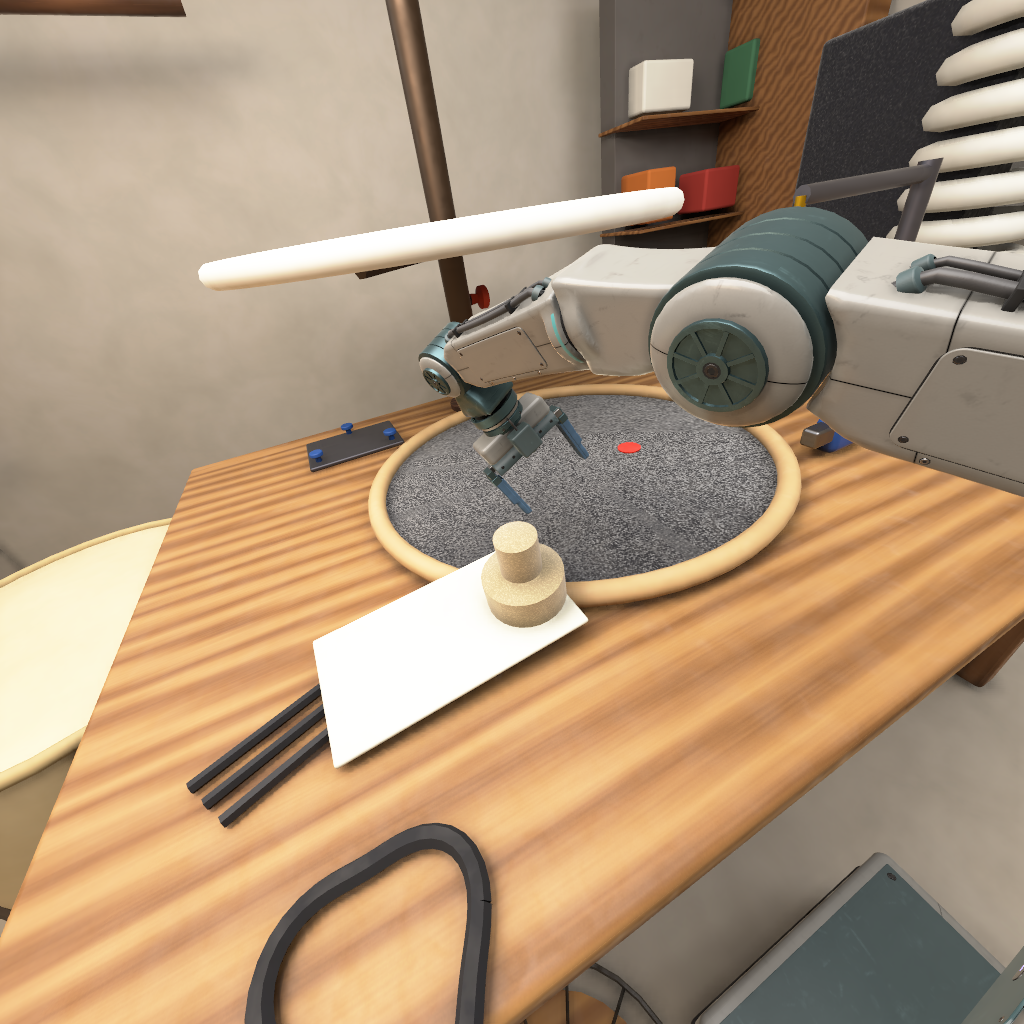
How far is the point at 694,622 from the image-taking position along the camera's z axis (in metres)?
0.604

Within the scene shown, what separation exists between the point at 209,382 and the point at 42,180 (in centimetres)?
84.0

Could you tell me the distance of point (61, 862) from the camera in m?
0.458

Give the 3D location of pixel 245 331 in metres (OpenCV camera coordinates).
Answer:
(-1.320, -0.894, 2.074)

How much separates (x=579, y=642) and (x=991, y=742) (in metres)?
1.257

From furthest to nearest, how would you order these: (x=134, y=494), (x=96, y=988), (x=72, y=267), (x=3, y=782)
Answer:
(x=134, y=494), (x=72, y=267), (x=3, y=782), (x=96, y=988)

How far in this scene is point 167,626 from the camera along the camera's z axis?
29.51 inches

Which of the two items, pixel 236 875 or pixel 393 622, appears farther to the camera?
pixel 393 622

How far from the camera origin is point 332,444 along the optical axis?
1.327 meters

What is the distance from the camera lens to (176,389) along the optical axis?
6.758 ft

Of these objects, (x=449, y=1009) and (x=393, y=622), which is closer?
(x=449, y=1009)

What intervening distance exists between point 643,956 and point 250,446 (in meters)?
2.583

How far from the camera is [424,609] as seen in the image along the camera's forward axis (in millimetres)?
638

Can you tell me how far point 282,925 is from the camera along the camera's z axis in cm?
37.3

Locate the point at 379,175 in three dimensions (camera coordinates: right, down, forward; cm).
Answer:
(-64.1, -162.7, 202.5)

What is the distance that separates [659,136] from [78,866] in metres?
3.154

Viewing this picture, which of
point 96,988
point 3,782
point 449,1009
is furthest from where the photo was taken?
point 3,782

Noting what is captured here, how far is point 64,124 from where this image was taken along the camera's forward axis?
1.558 metres

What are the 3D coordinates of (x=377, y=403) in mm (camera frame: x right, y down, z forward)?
(-806, -650, 2508)

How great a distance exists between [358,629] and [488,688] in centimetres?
21.8

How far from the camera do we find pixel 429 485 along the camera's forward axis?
3.358ft

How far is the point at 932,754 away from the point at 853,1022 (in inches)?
29.41

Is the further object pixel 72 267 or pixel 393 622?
pixel 72 267
